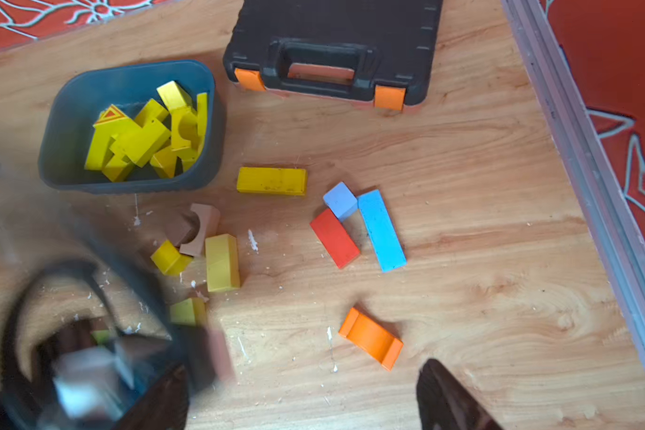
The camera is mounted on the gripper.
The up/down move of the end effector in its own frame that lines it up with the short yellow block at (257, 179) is 0.076m down.
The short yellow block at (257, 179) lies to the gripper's left.
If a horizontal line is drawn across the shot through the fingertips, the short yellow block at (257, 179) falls above it.
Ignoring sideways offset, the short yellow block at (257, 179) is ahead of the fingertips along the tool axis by 0.317m.
